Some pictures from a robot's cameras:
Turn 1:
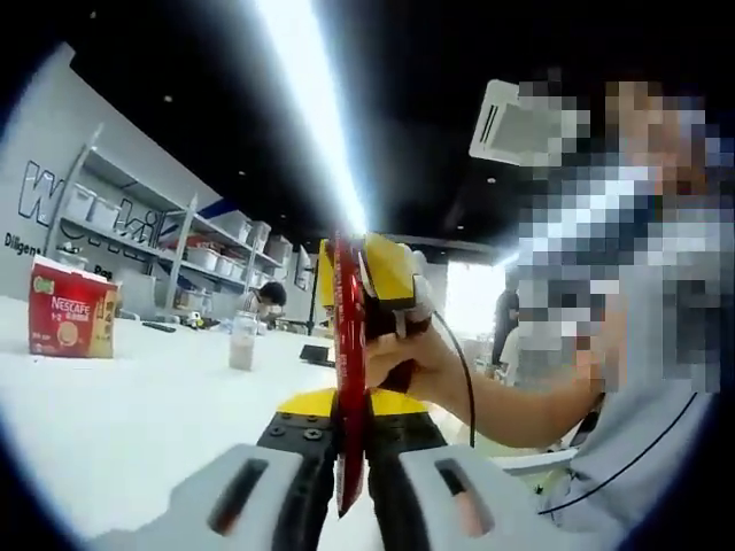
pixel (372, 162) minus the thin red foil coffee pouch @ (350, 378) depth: 253 centimetres
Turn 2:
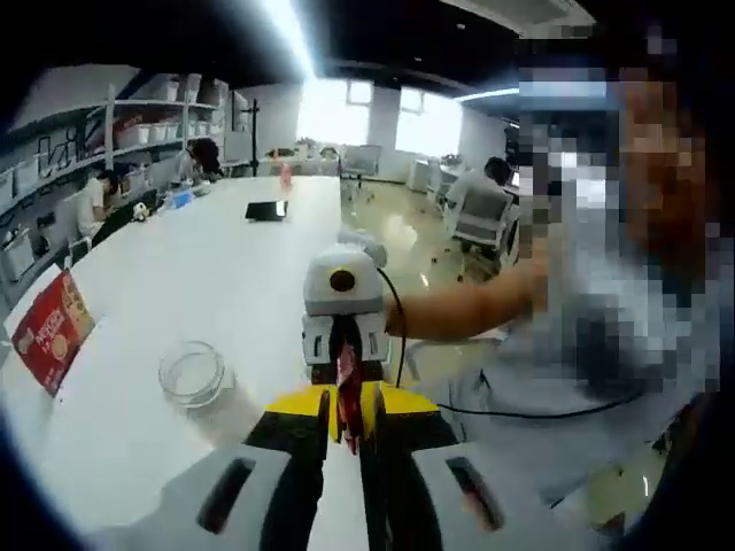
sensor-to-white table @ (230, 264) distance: 59 centimetres
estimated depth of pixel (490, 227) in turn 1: 369 centimetres
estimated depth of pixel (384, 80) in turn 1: 146 centimetres
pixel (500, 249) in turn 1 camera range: 450 centimetres
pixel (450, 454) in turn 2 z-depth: 5 centimetres
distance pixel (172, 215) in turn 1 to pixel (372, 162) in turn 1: 254 centimetres
